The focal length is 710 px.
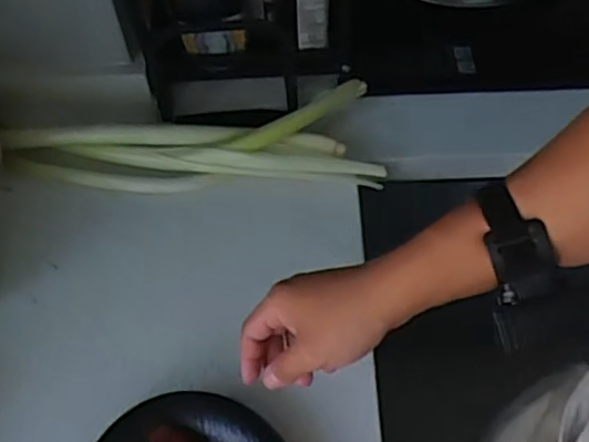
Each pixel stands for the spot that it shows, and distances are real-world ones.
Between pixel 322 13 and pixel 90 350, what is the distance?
15.48 inches

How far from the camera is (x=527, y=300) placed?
1.518ft

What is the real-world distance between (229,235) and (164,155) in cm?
11.1

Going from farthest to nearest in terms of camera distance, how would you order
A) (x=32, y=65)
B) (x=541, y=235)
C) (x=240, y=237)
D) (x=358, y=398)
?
(x=32, y=65) > (x=240, y=237) > (x=358, y=398) > (x=541, y=235)

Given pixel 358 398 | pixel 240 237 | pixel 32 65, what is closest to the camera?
pixel 358 398

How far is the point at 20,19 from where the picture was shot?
2.384 feet

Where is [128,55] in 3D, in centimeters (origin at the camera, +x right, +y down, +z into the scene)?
(-17.7, -17.6, 75.6)

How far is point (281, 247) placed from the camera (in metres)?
0.68

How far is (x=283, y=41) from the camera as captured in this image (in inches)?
28.92

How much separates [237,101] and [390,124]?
6.92 inches

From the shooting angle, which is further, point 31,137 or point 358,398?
point 31,137

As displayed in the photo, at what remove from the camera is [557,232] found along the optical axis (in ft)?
1.40

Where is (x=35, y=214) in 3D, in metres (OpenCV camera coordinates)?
(-0.264, -0.007, 0.720)

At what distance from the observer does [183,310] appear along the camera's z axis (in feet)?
2.14

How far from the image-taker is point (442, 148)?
74.5 centimetres

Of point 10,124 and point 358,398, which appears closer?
point 358,398

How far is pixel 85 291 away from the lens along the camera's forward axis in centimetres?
66.1

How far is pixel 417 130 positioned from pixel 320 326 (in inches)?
13.83

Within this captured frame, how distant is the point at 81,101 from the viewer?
76.5cm

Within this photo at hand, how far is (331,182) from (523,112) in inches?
8.91

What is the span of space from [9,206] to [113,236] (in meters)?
0.13

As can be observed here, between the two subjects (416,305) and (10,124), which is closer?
(416,305)

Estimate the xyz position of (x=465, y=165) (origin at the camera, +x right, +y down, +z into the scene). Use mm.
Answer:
(179, -58, 750)
